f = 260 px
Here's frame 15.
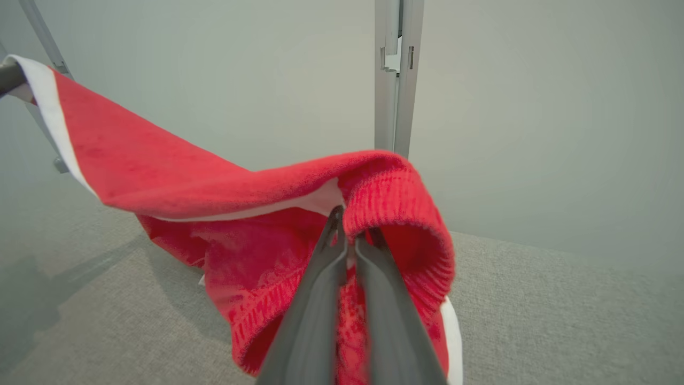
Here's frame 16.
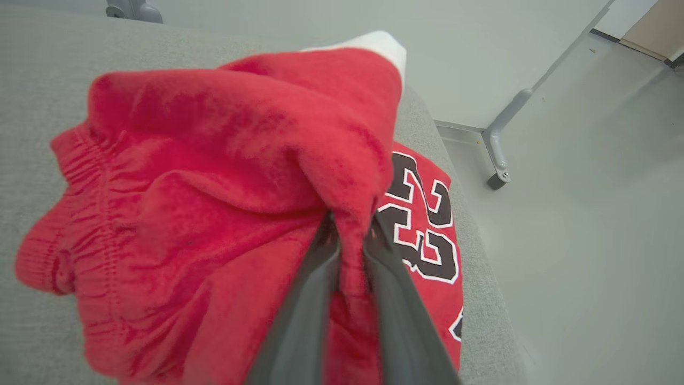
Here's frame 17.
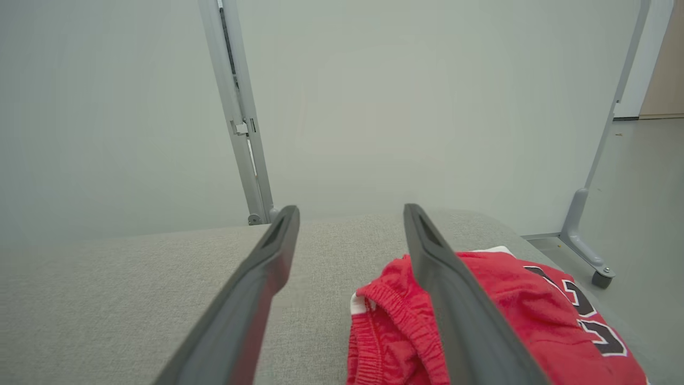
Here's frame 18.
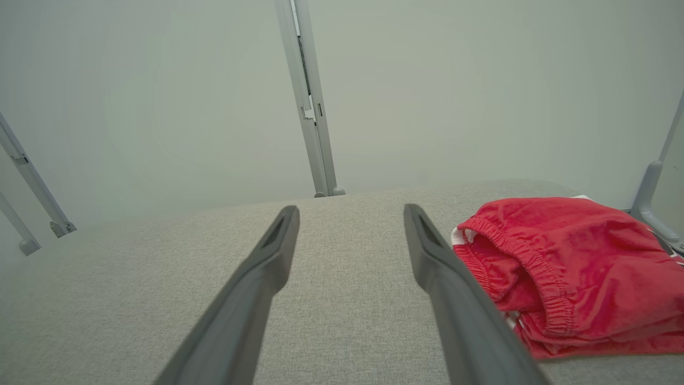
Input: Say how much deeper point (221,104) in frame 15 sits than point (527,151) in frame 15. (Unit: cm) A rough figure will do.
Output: 17 cm
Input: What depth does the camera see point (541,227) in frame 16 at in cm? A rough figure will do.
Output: 77 cm
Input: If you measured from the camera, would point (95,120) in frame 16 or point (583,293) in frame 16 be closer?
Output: Point (95,120) in frame 16
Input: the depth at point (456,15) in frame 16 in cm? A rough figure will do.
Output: 57 cm
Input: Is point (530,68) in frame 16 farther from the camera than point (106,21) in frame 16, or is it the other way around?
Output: Point (530,68) in frame 16
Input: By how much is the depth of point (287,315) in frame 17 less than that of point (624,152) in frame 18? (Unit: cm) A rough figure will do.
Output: 43 cm
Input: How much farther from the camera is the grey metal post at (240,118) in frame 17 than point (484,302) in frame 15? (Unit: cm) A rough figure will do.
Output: 45 cm
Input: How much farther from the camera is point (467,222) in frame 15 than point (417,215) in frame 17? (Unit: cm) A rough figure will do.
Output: 46 cm
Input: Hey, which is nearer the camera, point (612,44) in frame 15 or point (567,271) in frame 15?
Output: Point (567,271) in frame 15
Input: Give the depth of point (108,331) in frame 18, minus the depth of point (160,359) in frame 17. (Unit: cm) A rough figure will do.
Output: 5 cm
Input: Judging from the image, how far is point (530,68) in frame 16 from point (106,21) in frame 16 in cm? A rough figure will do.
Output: 87 cm
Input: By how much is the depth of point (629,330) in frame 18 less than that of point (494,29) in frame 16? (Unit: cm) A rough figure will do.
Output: 42 cm
